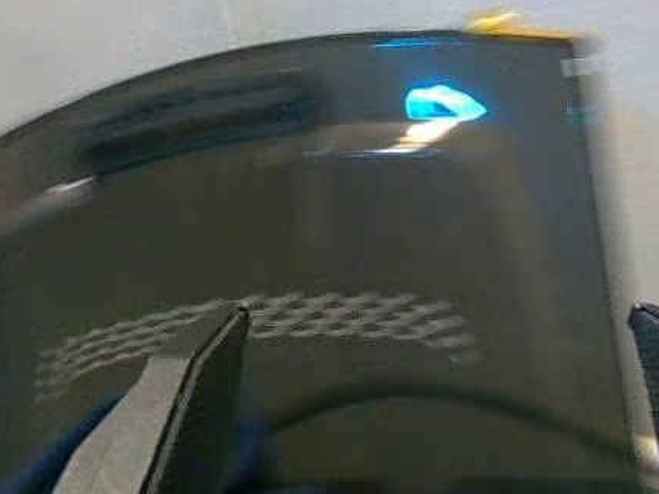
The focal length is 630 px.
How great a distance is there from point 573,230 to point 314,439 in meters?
0.199

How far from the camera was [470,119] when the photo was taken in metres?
0.327

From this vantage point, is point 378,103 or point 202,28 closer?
point 378,103

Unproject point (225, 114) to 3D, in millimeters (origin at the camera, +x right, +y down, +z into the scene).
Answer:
(-61, -78, 372)

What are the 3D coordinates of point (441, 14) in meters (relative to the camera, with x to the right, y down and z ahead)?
(0.092, -0.192, 0.504)

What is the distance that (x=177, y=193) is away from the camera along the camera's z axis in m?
0.394

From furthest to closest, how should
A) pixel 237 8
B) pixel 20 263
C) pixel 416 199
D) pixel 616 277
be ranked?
pixel 237 8
pixel 20 263
pixel 416 199
pixel 616 277

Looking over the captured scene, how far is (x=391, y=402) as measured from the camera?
362 mm

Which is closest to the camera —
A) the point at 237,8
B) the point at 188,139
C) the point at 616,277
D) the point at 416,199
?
the point at 616,277

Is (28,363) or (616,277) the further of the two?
(28,363)

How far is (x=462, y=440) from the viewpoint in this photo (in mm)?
346

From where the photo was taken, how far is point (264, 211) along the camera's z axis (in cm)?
37.5

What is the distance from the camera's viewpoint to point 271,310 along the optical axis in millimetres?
384

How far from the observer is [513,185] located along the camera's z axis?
31.9 centimetres

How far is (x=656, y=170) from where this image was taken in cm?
46.4

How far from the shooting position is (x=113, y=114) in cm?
40.2

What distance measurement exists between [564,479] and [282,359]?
174 millimetres

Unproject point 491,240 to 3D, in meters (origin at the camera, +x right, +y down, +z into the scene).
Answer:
(0.087, -0.003, 0.326)

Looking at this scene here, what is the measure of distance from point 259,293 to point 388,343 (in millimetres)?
86

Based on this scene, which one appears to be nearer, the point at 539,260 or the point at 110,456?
the point at 110,456

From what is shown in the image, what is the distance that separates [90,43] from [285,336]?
14.98 inches

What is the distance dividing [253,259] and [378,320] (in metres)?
0.085
